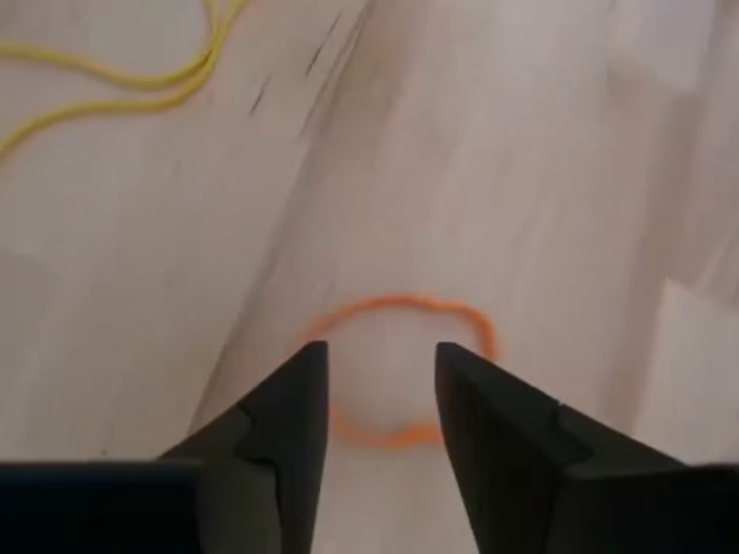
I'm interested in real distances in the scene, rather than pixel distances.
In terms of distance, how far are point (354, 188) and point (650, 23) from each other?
0.492 ft

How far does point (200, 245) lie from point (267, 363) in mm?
39

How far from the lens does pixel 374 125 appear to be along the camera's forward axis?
0.165 m

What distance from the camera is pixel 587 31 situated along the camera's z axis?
199mm

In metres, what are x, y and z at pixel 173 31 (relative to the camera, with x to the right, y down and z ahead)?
(-0.061, -0.076, 0.150)

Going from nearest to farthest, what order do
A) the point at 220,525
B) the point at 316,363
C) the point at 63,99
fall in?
the point at 220,525 → the point at 316,363 → the point at 63,99

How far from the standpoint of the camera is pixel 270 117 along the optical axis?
15.5 centimetres

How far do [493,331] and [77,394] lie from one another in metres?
0.125

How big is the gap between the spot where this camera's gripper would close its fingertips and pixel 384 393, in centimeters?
4.4

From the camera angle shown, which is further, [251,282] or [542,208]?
[542,208]

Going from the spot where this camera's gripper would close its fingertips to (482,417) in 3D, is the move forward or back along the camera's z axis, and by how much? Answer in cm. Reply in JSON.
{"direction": "back", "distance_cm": 3.1}

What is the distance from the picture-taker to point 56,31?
0.140 metres

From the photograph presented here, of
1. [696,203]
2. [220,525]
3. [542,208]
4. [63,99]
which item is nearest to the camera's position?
[220,525]

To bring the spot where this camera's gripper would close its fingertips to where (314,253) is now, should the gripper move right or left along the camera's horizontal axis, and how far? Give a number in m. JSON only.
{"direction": "left", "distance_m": 0.020}

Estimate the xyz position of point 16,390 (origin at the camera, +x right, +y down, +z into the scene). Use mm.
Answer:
(-91, 29, 122)

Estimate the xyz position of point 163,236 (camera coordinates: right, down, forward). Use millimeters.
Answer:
(-59, -12, 140)

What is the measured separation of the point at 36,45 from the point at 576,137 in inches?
7.11

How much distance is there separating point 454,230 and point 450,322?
0.101ft

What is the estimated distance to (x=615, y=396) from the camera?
17.6 cm

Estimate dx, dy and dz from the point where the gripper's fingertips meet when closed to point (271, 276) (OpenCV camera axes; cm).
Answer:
(-3.3, -2.0, 3.7)

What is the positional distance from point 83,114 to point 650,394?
0.206 m

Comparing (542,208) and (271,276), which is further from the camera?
(542,208)

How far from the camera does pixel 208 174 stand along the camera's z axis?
0.146 m

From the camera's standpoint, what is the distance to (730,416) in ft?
0.620

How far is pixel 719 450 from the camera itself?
0.185 metres

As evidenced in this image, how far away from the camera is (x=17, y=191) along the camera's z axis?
130 millimetres

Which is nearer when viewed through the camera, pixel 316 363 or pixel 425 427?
pixel 316 363
